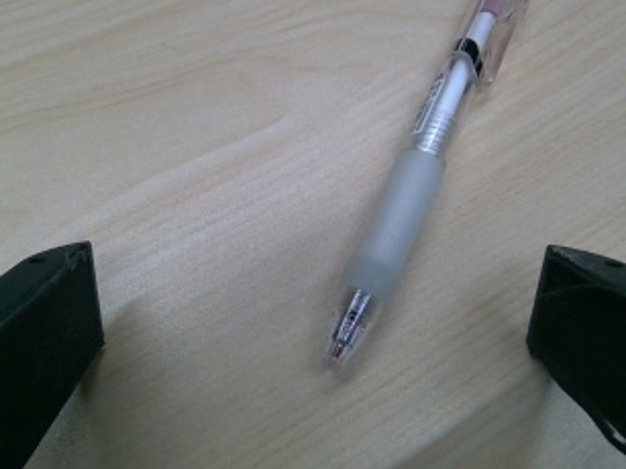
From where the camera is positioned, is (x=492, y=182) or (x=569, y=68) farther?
(x=569, y=68)

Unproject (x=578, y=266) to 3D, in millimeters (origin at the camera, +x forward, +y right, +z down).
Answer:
(78, 44, 5)

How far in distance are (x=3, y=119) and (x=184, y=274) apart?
7.4cm

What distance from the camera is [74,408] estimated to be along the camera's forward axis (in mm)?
87

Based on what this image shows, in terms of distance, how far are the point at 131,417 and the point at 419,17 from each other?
0.14 metres

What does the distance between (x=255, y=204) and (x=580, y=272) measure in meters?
0.07

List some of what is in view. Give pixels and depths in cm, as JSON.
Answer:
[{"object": "frosted grip", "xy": [414, 188], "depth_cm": 10.6}]

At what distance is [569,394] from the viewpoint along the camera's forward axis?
89 mm

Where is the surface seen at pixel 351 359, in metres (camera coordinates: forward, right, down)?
(0.096, 0.008, 0.027)

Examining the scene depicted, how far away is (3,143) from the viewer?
0.377ft

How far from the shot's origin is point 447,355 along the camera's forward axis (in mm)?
98

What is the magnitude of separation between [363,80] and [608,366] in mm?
95

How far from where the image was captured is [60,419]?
3.38 inches

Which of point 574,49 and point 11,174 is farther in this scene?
point 574,49

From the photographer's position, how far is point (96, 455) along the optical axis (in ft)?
0.28

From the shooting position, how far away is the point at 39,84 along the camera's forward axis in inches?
4.94

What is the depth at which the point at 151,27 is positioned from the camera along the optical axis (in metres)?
0.14

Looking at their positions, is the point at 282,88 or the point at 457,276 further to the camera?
the point at 282,88
